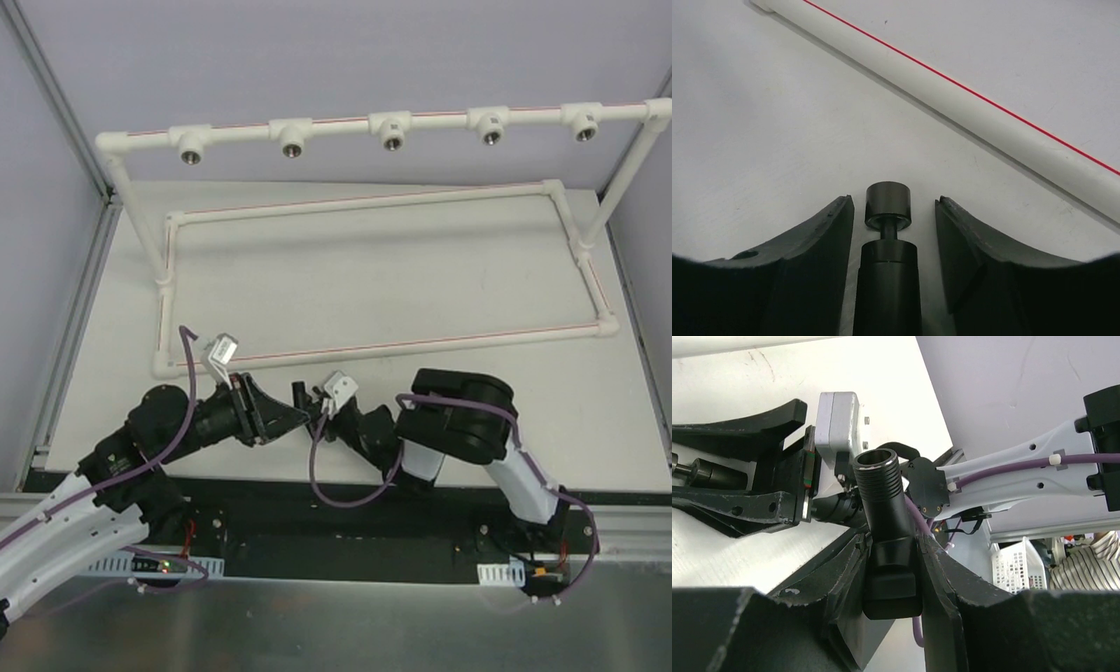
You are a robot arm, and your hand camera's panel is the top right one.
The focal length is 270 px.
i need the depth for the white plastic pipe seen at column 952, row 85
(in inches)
7.0 inches

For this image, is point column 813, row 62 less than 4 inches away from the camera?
no

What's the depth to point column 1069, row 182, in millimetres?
153 millimetres

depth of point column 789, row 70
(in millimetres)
215 millimetres

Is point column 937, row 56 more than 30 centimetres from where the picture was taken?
no

